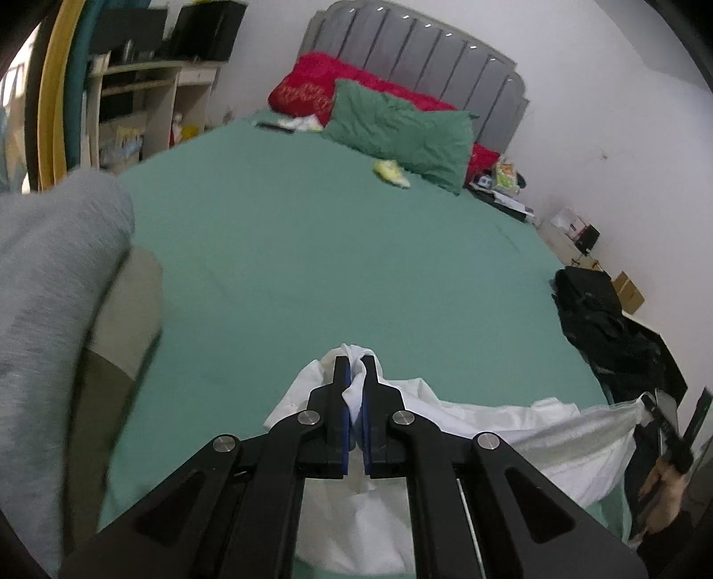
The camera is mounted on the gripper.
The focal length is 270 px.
> Please report how much more distance separates the camera from pixel 252,166 than from the green bed seen at 334,249.
(A) 8cm (B) 5cm (C) 3cm (D) 14cm
D
> Distance of pixel 359,63 from camera < 90cm?
(A) No (B) Yes
A
> How far from the green bed seen at 334,249 is pixel 396,166?
(A) 93cm (B) 52cm
B
> Using depth, how far is pixel 359,63 from pixel 342,321?
(A) 97cm (B) 36cm (C) 159cm (D) 59cm
C
> Give the range difference of pixel 571,358 relative to pixel 342,321.
(A) 12cm (B) 7cm
A
